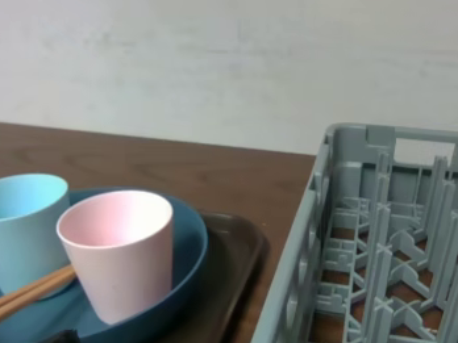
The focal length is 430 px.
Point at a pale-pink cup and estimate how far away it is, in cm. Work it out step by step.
Pixel: (116, 226)
Edges: (102, 194), (153, 302)
Size in pixels = √((153 − 102)² + (302 − 194)²) = 119 px
Actual size ≈ 8.9 cm
Depth = focal length × actual size / size in pixels = 430 × 8.9 / 119 = 32.2 cm
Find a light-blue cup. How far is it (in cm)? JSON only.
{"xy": [8, 196], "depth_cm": 33.7}
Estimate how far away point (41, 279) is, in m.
0.31
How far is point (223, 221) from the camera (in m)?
0.45
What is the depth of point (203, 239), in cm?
35.1
